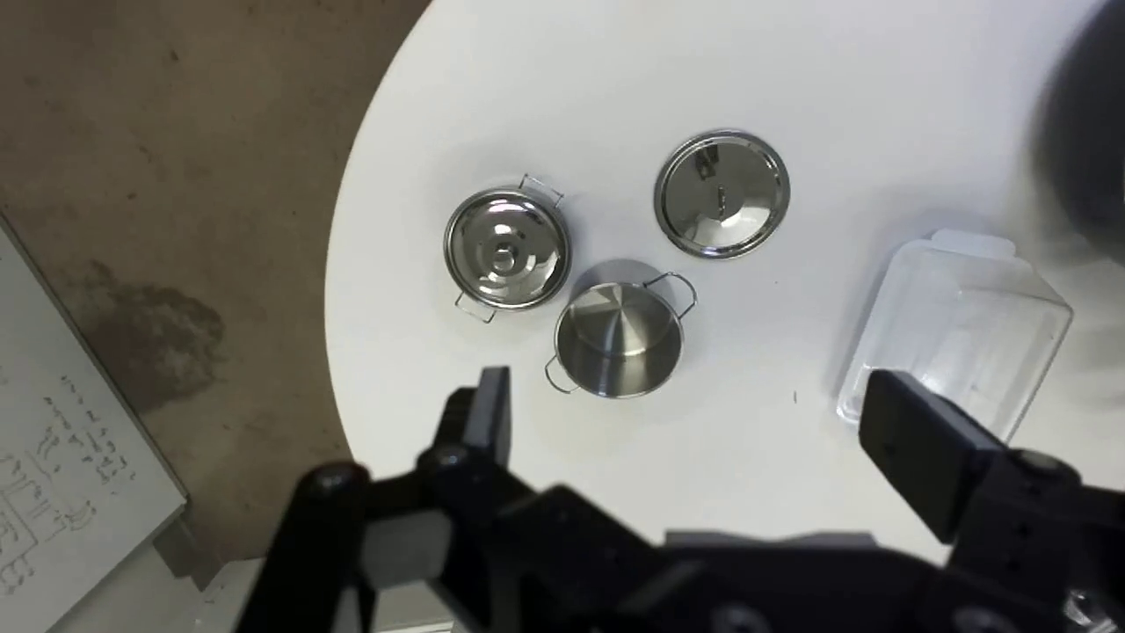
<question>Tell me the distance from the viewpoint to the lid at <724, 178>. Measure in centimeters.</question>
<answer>48.5 cm.</answer>
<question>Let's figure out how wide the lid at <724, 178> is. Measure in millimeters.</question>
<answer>98 mm.</answer>
